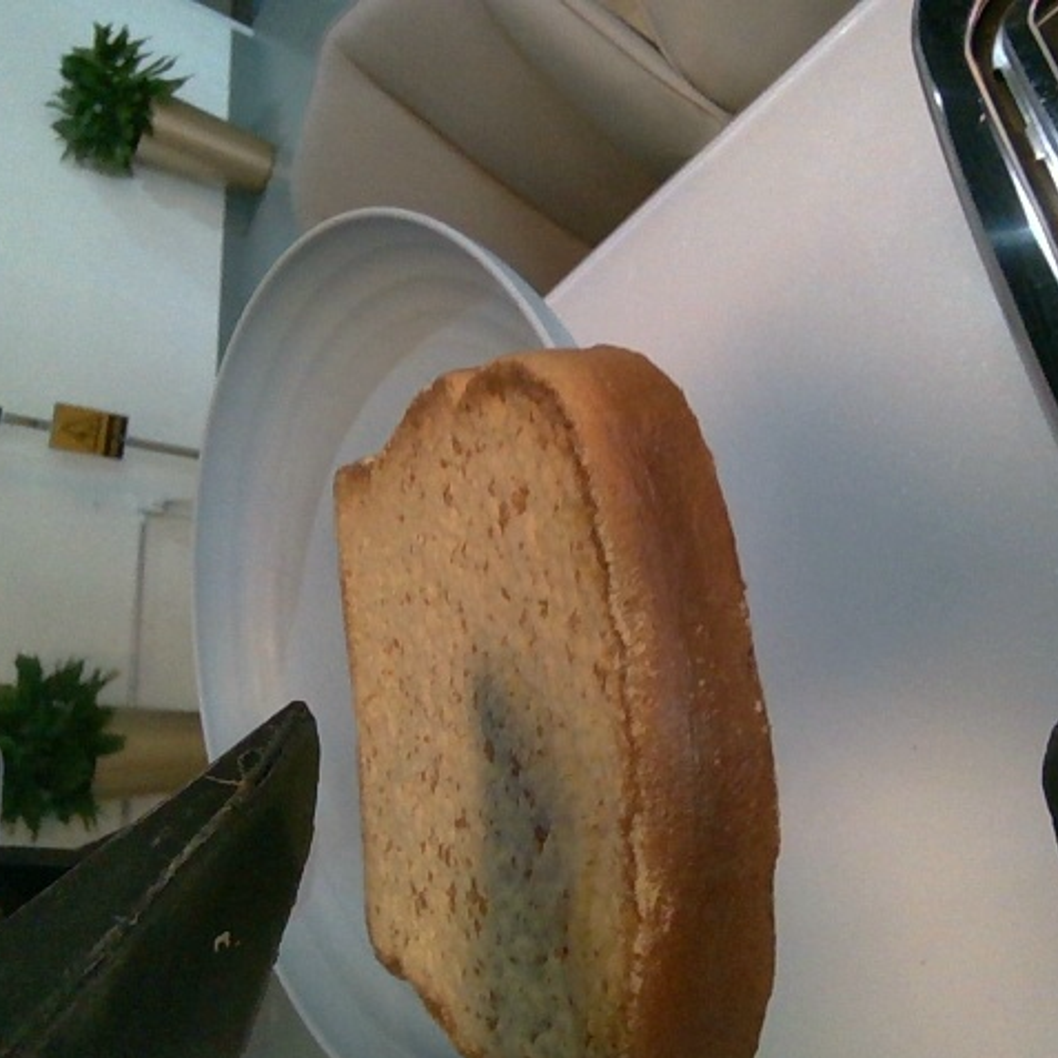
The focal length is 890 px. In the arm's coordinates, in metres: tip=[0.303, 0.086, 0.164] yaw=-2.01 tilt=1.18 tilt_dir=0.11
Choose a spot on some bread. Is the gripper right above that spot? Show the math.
Bread: pixel (544, 708)
Where the gripper would land: (676, 740)
Offset right in the image ≈ -0.021 m
Offset up in the image ≈ 0.007 m
Image right, in the arm's axes = (cos(yaw), sin(yaw)) = (cos(-2.01), sin(-2.01)) = (-0.425, -0.905)
Image up, in the arm's axes = (-sin(yaw), cos(yaw)) = (0.905, -0.425)
Move = offset right × image right + offset up × image up = -0.021 × (-0.425, -0.905) + 0.007 × (0.905, -0.425) = (0.015, 0.016) m
New position = tip + move = (0.303, 0.086) + (0.015, 0.016) = (0.318, 0.102) m
Length of the move = √(0.015² + 0.016²) = 0.022 m
Lined up (within 0.02 m)? 0.022 ≥ 0.02, so no
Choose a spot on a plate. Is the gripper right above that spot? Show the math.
Plate: pixel (287, 489)
Where the gripper would land: (676, 740)
Offset right in the image ≈ -0.179 m
Offset up in the image ≈ 0.099 m
Image right, in the arm's axes = (cos(yaw), sin(yaw)) = (cos(-2.01), sin(-2.01)) = (-0.425, -0.905)
Image up, in the arm's axes = (-sin(yaw), cos(yaw)) = (0.905, -0.425)
Move = offset right × image right + offset up × image up = -0.179 × (-0.425, -0.905) + 0.099 × (0.905, -0.425) = (0.166, 0.120) m
New position = tip + move = (0.303, 0.086) + (0.166, 0.120) = (0.469, 0.206) m
Length of the move = √(0.166² + 0.120²) = 0.205 m
Lined up (within 0.02 m)? 0.205 ≥ 0.02, so no
